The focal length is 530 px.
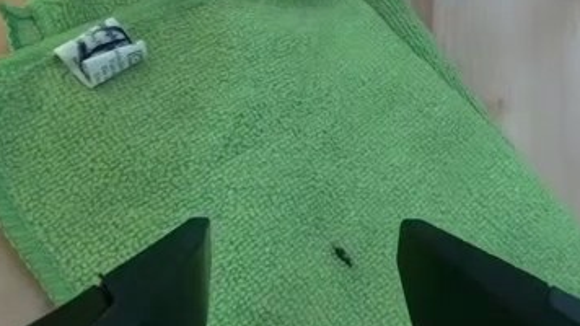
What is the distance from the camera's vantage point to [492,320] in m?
0.073

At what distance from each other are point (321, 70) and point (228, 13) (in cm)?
3.9

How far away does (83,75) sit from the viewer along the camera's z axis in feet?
0.507

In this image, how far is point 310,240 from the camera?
160 mm

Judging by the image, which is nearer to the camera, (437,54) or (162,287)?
(162,287)

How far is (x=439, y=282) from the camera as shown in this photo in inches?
3.48

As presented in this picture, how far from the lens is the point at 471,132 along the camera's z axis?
0.199 metres

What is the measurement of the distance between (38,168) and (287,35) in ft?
0.318

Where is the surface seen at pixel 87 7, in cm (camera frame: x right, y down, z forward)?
(-6.7, -5.2, 17.0)

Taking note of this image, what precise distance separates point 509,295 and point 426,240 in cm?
2.3

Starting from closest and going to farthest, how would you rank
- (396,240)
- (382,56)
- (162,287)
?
(162,287), (396,240), (382,56)

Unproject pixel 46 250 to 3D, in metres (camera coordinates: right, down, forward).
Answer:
(-0.064, 0.023, 0.136)

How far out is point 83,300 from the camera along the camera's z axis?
0.225 feet

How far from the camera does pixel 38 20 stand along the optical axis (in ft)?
0.530

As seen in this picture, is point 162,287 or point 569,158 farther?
point 569,158

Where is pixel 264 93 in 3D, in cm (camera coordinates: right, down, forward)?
(-0.9, -2.3, 17.6)

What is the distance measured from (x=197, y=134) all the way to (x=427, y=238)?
87 millimetres

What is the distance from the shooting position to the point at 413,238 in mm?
99

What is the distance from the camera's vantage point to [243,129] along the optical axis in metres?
0.167

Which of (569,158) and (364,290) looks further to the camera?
(569,158)

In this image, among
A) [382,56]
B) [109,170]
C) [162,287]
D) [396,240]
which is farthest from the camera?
[382,56]

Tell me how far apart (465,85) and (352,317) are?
0.354 feet

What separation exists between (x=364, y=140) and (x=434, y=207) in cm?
3.2
